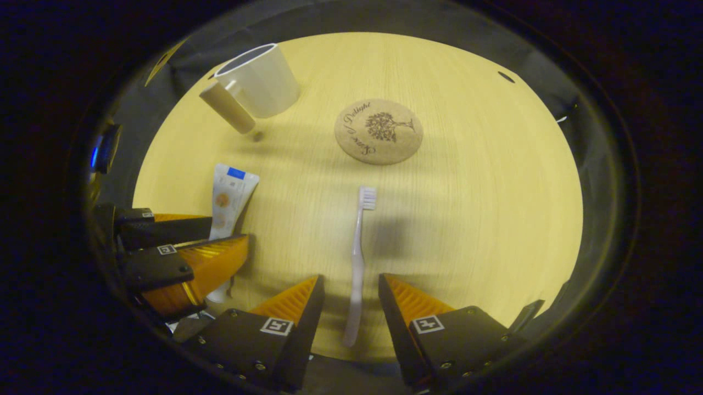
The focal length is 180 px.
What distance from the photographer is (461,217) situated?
0.509 feet

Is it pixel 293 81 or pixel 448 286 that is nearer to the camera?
pixel 448 286

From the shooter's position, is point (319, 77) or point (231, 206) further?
point (319, 77)

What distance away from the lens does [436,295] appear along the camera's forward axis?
14.4cm

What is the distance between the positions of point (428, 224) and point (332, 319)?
0.149 metres

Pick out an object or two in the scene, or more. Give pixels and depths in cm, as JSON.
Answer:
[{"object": "toothbrush", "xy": [358, 258], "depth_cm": 15.4}, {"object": "pale wood-grain worktop", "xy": [467, 219], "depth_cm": 15.4}, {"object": "round cork coaster", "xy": [379, 131], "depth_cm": 17.6}]

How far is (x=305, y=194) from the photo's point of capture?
6.75 inches

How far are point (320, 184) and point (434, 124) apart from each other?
0.155 m

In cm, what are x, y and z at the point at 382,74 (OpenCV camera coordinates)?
(4.6, -22.3, 19.8)

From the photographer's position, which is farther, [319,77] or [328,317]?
[319,77]

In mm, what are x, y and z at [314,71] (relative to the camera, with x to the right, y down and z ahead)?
(-62, -247, 208)

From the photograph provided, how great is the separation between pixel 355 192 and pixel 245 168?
13.8 cm

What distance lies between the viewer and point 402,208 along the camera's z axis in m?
0.162

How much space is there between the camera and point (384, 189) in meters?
0.167

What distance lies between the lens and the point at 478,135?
16.7 cm

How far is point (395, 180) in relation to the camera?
0.550 ft

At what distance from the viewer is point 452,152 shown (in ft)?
0.550

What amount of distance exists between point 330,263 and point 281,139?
165 mm
